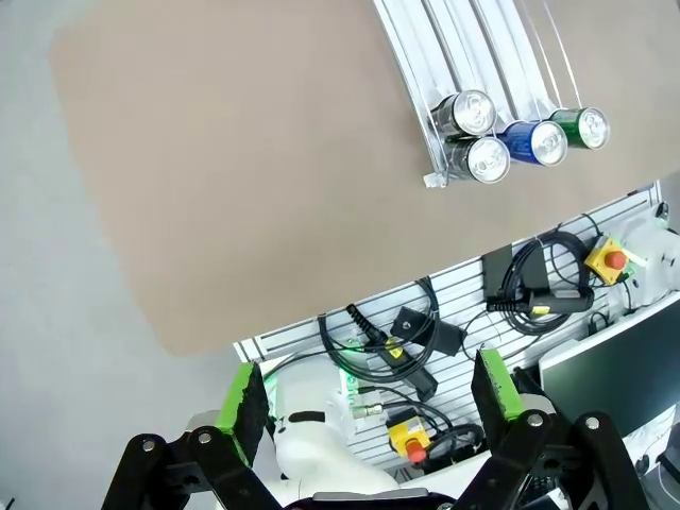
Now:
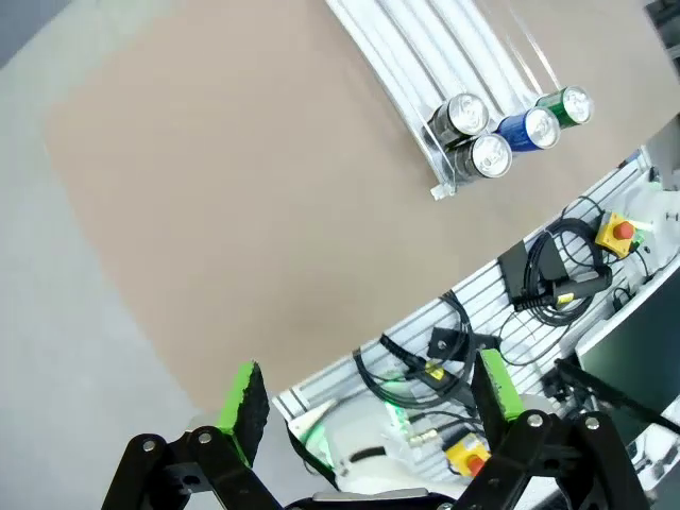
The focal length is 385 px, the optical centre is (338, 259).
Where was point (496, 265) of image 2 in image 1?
[478, 260]
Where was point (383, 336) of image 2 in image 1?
[350, 305]
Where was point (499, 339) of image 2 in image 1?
[465, 333]
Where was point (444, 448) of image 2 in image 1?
[388, 425]
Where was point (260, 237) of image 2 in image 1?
[244, 189]
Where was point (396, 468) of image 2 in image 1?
[330, 435]
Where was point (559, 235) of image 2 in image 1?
[550, 246]
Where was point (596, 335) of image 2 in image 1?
[564, 352]
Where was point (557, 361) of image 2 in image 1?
[516, 369]
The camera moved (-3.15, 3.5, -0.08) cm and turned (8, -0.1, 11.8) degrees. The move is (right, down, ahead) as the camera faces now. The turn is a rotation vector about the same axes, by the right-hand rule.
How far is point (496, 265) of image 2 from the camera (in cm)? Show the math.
Match in image 1: (478, 260)
Lens distortion: too large to triangulate
Estimated depth: about 71.6 cm
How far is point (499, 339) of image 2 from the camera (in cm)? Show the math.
Match in image 1: (465, 333)
Lens distortion: too large to triangulate
Estimated depth: about 71.3 cm
